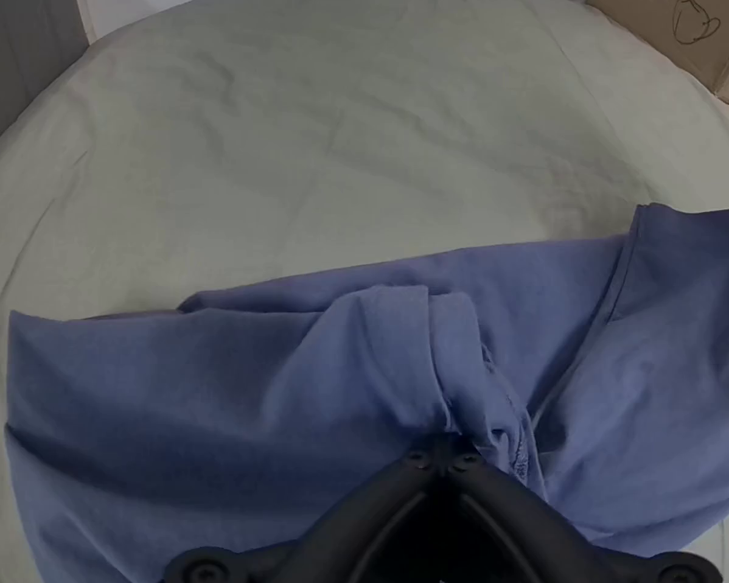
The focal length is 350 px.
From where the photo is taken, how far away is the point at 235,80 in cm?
27.9

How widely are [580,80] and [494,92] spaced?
0.138m

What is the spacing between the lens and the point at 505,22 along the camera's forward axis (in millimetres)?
378

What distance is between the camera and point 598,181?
0.615 feet

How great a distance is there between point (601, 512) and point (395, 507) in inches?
3.86

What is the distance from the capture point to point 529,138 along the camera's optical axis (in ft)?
0.692

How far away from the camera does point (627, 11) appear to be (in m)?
0.502

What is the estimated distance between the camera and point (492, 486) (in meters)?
0.069

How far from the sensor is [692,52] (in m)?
0.358

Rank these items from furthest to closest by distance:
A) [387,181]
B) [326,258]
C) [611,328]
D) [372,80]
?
[372,80]
[387,181]
[326,258]
[611,328]

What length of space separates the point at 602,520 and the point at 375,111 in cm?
27.7

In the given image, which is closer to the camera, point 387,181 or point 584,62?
point 387,181

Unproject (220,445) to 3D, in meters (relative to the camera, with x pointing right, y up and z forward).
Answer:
(-0.053, -0.053, 0.110)

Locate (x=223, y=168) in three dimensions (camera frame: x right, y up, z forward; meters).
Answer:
(-0.094, 0.077, 0.208)

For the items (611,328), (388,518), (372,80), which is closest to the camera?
(388,518)

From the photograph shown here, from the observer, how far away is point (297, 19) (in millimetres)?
386

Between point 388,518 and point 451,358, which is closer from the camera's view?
point 388,518

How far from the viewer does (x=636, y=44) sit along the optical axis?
416 millimetres

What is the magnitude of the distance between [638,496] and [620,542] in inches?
0.96

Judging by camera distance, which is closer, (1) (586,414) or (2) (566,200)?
(1) (586,414)

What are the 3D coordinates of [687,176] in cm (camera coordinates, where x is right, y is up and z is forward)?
(27.0, 10.3, 19.4)

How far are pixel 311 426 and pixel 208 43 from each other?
494mm

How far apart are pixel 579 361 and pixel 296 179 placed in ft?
0.575
